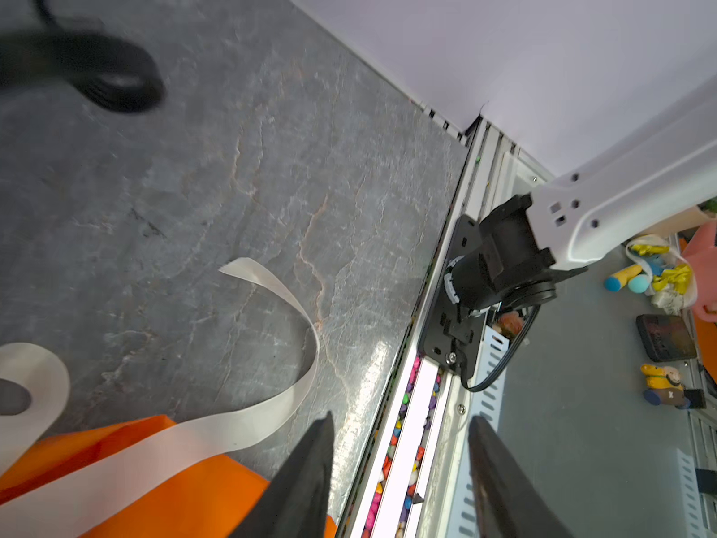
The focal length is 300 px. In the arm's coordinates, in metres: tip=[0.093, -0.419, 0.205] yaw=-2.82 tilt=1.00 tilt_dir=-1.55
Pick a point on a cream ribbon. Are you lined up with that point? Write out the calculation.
Cream ribbon: at (76, 501)
Going straight down, the gripper lands at: (292, 433)
Error right in the picture ≈ -0.109 m
Error up in the picture ≈ -0.026 m
Picture right, in the arm's axes = (cos(yaw), sin(yaw)) = (cos(-2.82), sin(-2.82)) = (-0.949, -0.316)
Picture up, in the arm's axes = (-sin(yaw), cos(yaw)) = (0.316, -0.949)
Move = error right * picture right + error up * picture up = -0.109 * (-0.949, -0.316) + (-0.026) * (0.316, -0.949) = (0.095, 0.059) m
New position = tip + move = (0.093, -0.419) + (0.095, 0.059) = (0.188, -0.360) m
Length of the move = sqrt(0.095^2 + 0.059^2) = 0.112 m
Lined up (within 0.02 m)? 0.112 >= 0.02, so no
